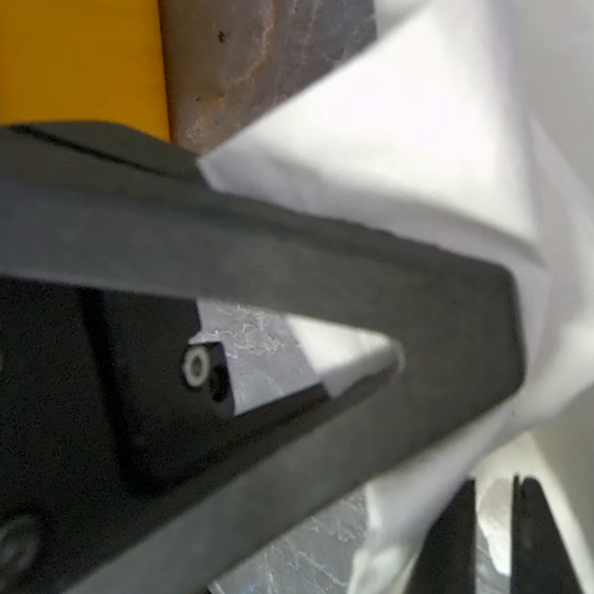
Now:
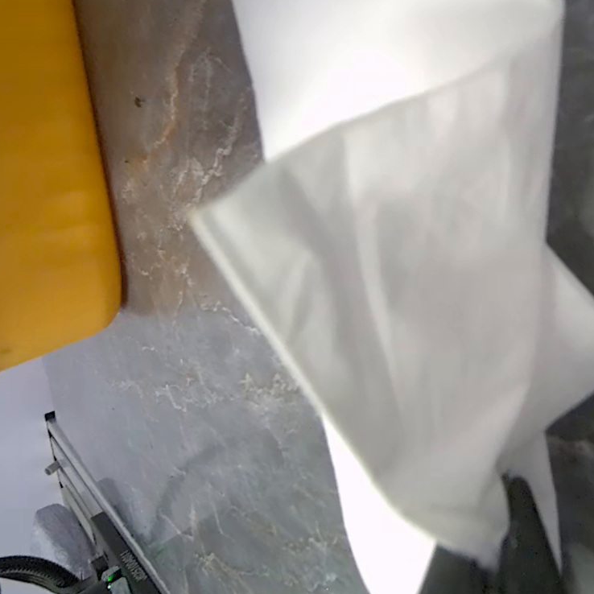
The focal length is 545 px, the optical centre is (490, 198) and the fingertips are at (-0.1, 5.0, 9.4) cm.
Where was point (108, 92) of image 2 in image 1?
[184, 29]
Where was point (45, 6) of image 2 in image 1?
out of view
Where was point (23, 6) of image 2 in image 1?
out of view
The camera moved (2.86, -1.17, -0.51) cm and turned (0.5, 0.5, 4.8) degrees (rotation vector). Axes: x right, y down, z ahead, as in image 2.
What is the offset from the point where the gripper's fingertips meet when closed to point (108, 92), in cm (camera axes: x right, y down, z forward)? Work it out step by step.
In image 1: (184, 29)
Lens distortion: small
Without the rotation = (184, 29) rotated by (-0.5, -0.5, -4.8) degrees = (166, 60)
Disparity in x = 166 - 108 = 58 px
Pixels from centre = 166 - 490 = -324 px
Depth = (focal length × move right - pixels from centre × move ahead) / disparity = (545 × 2.86 - (-324) × (-0.51)) / 58 = (1558.7 - 165.24) / 58 = 1393.46 / 58 = 24.0 cm
Right of the camera ≈ -16.9 cm
Down from the camera ≈ -4.4 cm
From the fingertips = (right, down, depth) - fingertips = (-16.9, -4.4, 24.0) - (-0.1, 5.0, 9.4) = (-16.8, -9.4, 14.6) cm
Between the fingers? no
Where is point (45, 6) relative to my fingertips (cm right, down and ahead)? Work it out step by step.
In image 1: out of view, so can't triangulate
Depth ≈ 23.4 cm
Right of the camera ≈ -19.2 cm
Down from the camera ≈ -7.8 cm
From the fingertips = (right, down, depth) - fingertips = (-19.2, -7.8, 23.4) - (-0.1, 5.0, 9.4) = (-19.1, -12.8, 14.0) cm
Between the fingers? no
